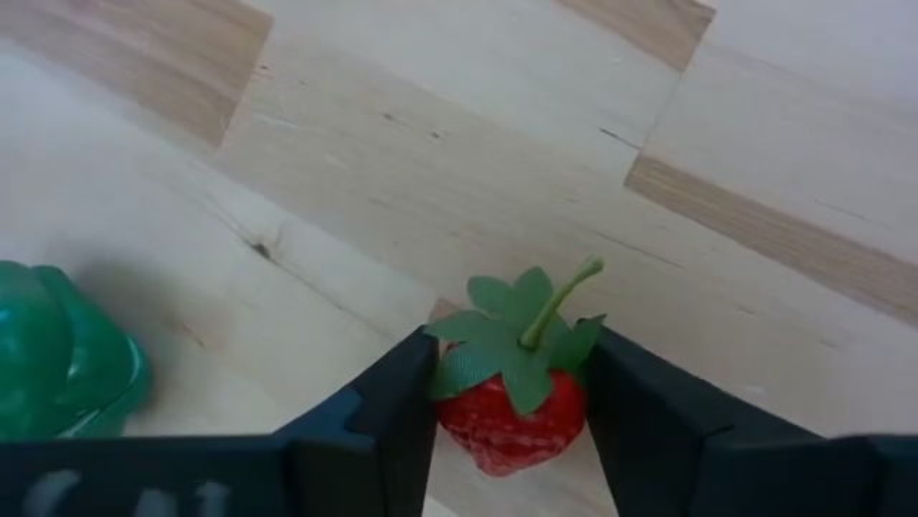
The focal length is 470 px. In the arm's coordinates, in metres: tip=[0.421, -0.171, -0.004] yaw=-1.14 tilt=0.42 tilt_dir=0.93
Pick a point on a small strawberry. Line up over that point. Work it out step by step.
Small strawberry: at (508, 394)
Spot straight below the gripper: (506, 344)
Offset right in the picture: about 0.003 m
Offset up in the picture: about -0.006 m
Picture right, in the arm's axes = (cos(yaw), sin(yaw)) = (cos(-1.14), sin(-1.14)) = (0.418, -0.909)
Picture up, in the arm's axes = (-sin(yaw), cos(yaw)) = (0.909, 0.418)
Move = offset right * picture right + offset up * picture up = 0.003 * (0.418, -0.909) + (-0.006) * (0.909, 0.418) = (-0.004, -0.005) m
Goal = tip + move = (0.421, -0.171) + (-0.004, -0.005) = (0.417, -0.176) m
Length of the move = sqrt((-0.004)^2 + (-0.005)^2) = 0.006 m
Lined up before moving (within 0.02 m)? 0.006 < 0.02, so yes
